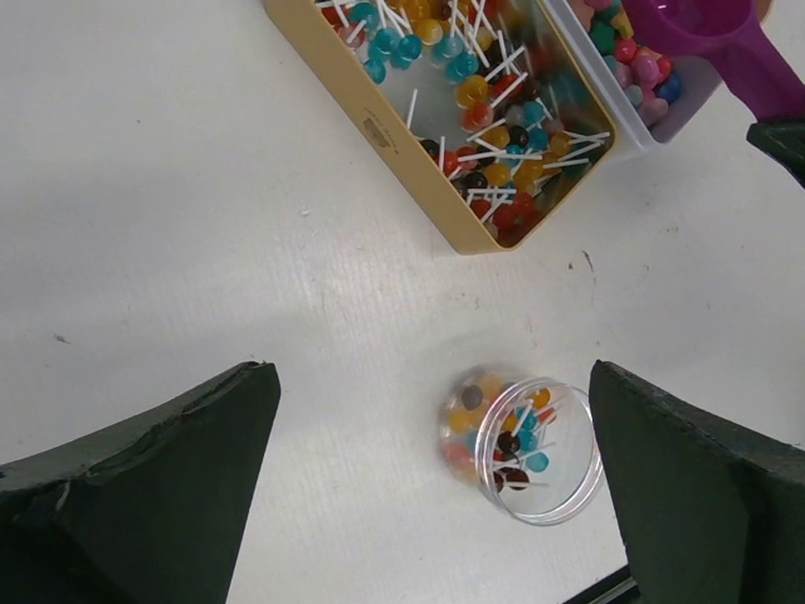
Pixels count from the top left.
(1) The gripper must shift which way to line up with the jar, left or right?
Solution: right
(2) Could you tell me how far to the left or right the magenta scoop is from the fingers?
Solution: right 14.7 cm
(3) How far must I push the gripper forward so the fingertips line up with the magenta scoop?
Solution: about 22.6 cm
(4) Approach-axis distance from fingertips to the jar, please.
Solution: about 8.0 cm
